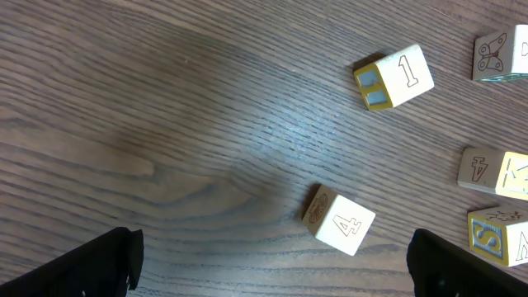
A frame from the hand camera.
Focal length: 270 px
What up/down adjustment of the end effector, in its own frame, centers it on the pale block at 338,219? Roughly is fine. For the arm to point straight at the pale block at 338,219, its up/down shift in gripper coordinates is 0.04 m down.
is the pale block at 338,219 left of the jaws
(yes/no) no
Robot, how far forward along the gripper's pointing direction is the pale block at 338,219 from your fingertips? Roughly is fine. The forward offset of the pale block at 338,219 from the gripper's fingertips along the approach axis is 0.06 m.
